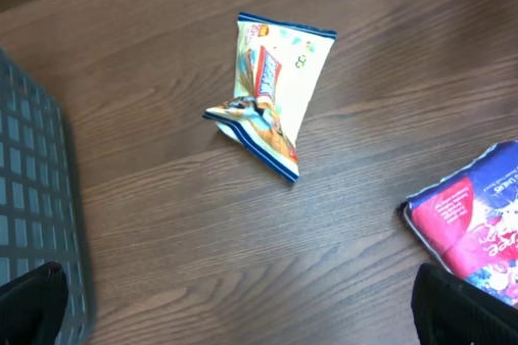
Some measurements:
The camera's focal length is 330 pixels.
Fingertips: closer than 200 mm to the bag at (271, 92)?
No.
